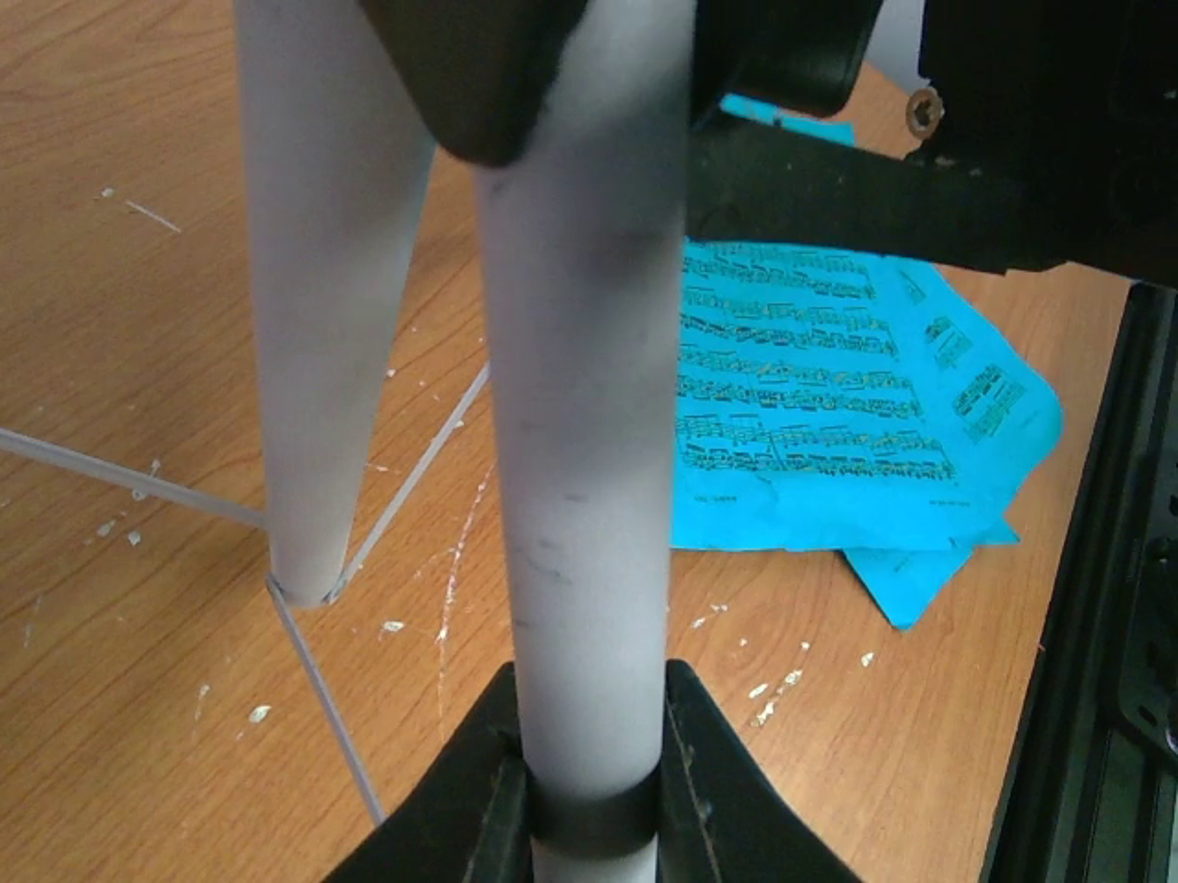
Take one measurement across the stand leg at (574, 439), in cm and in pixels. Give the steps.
Actual span ≈ 1.2 cm
Endpoints: (497, 436), (672, 443)
Apparent span = √((672 - 497)² + (443 - 436)²) = 175 px
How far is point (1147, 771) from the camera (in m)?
0.335
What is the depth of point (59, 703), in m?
0.208
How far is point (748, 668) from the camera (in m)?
0.290
